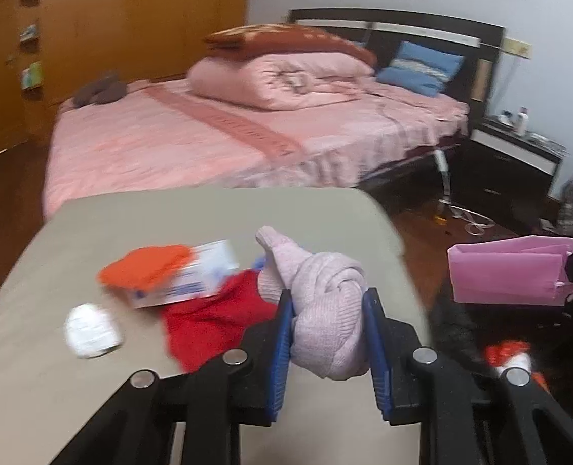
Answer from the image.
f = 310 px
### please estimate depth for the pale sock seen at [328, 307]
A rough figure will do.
Close to 0.10 meters.

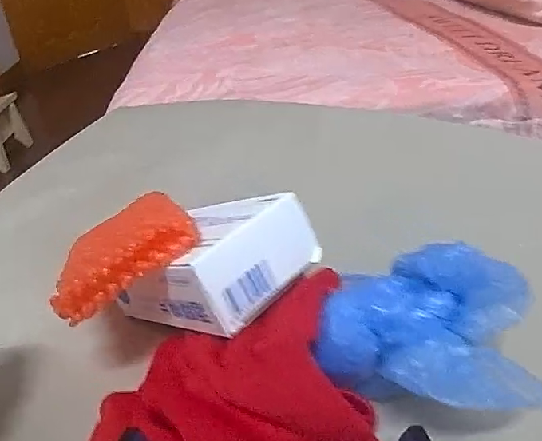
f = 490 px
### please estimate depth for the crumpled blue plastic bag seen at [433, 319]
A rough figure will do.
Close to 0.16 meters.

